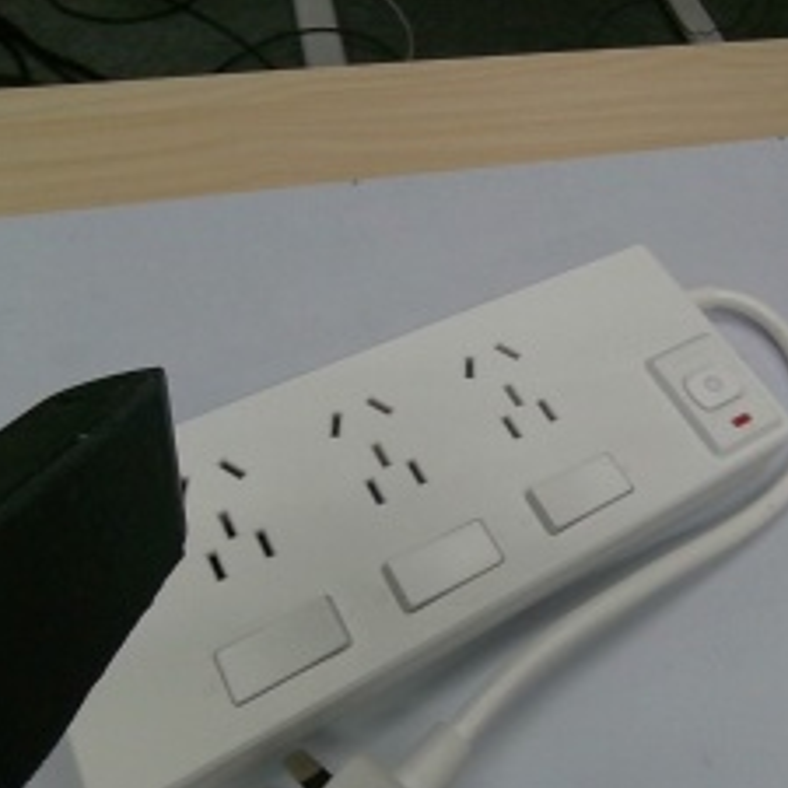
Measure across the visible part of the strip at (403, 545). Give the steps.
True size ≈ 8.6 cm
Edges: (308, 377), (460, 645)
Size in pixels = √((460 − 308)² + (645 − 377)²) = 308 px
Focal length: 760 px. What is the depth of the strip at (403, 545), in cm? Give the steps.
Distance from the camera = focal length × true size / size in pixels = 760 × 8.6 / 308 = 21.2 cm
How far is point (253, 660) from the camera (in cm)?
17.7
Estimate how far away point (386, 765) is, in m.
0.192
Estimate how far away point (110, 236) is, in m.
0.268
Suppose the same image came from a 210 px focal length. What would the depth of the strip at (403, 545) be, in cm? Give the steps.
Distance from the camera = focal length × true size / size in pixels = 210 × 8.6 / 308 = 5.9 cm
